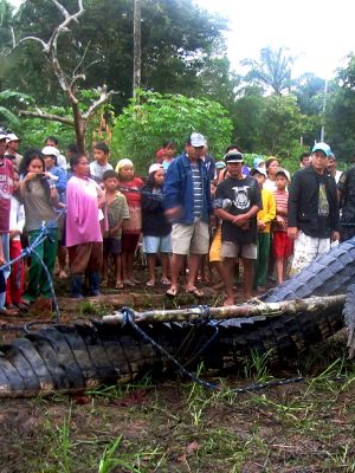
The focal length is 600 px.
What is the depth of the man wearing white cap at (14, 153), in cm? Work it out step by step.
Edge pixels: (13, 132), (18, 168)
Real span ≈ 39.1 cm
Apparent span = √((18 - 13)² + (168 - 132)²) = 36 px
Distance from the camera = focal length · real span / apparent span = 600 · 39.1 / 36 = 651.7 cm
